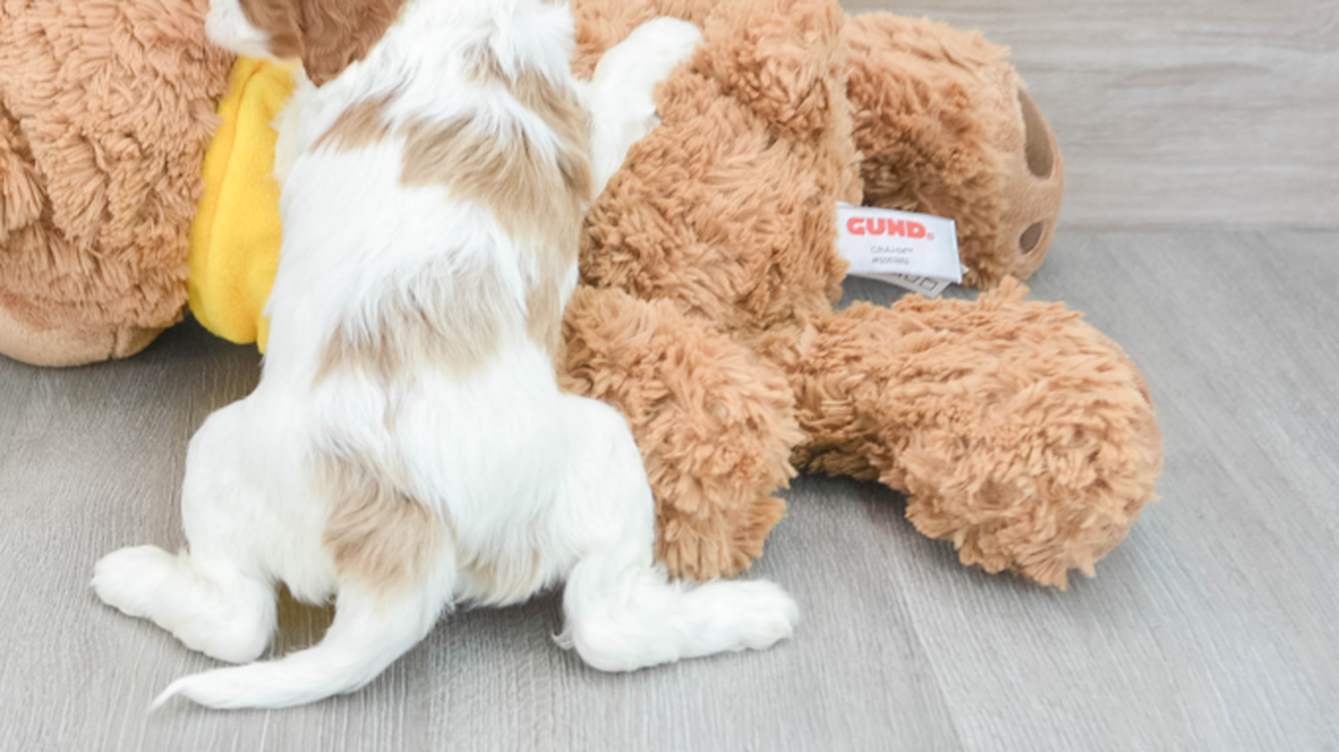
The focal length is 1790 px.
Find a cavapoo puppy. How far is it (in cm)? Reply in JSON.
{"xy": [418, 304], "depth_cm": 55.6}
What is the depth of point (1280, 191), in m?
0.816
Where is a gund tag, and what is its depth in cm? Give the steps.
Pixel: (898, 247)
Edges: (837, 227), (963, 268)
Size in pixels = √((963 − 837)² + (268 − 227)²) = 133 px
True size ≈ 5.1 cm
Distance from the camera = focal length × true size / size in pixels = 1790 × 5.1 / 133 = 68.6 cm
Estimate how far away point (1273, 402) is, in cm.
70.7
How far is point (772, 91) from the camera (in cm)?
64.5
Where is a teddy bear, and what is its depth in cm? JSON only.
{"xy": [684, 239], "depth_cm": 64.5}
